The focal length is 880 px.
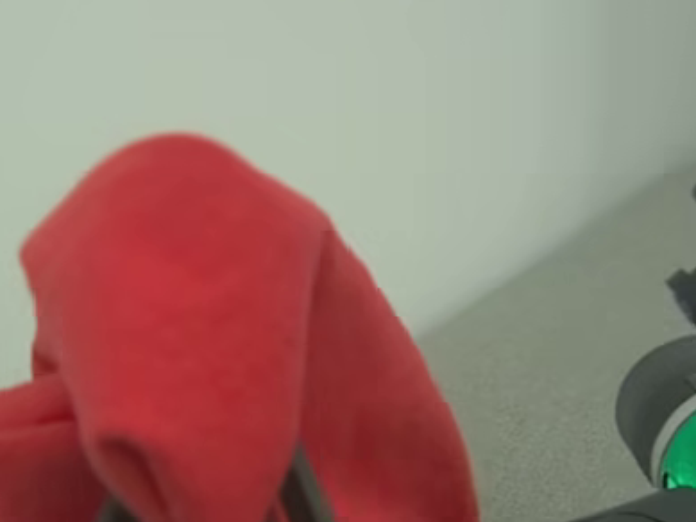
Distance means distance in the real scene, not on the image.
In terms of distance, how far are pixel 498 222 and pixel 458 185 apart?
0.320ft

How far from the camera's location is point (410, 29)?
819mm

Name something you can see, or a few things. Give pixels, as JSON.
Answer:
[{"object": "cloth", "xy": [206, 326]}]

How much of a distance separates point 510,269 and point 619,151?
28.7cm

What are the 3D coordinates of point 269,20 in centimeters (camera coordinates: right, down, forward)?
(-6.0, -17.7, 68.1)

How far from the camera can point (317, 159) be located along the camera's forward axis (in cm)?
74.3

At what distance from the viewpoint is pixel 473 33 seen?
2.956 ft

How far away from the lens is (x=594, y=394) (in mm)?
659

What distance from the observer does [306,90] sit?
2.371ft

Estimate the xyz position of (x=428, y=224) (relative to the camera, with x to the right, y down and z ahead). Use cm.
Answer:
(7.6, -3.3, 88.6)

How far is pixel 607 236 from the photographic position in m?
1.030

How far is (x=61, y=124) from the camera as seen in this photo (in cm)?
54.2

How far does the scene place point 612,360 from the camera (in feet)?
2.328
